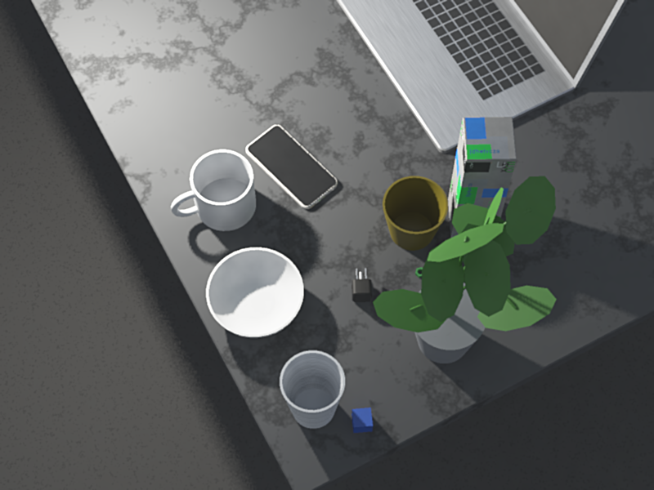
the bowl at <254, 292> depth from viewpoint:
1.76 m
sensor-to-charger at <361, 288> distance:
1.74 m
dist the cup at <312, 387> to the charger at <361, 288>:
0.16 m
